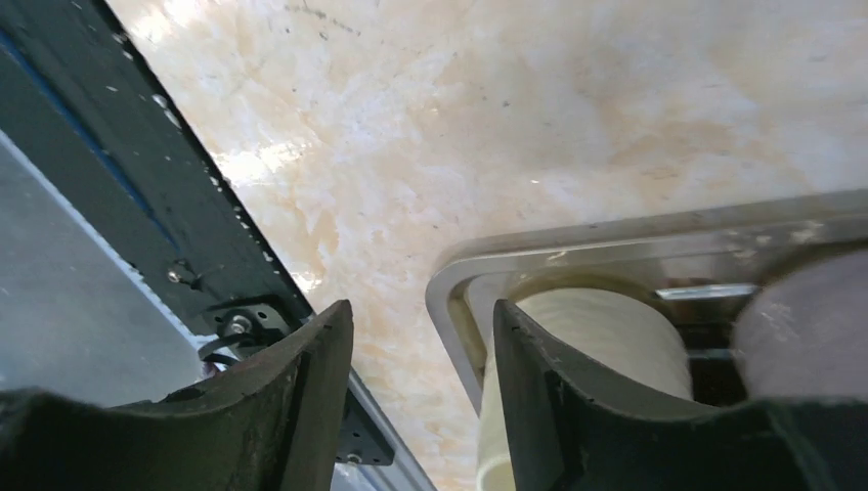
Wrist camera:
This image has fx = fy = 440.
Q: Fingertips to the steel tray at (614, 238), what's the distance?
A: 10.4 centimetres
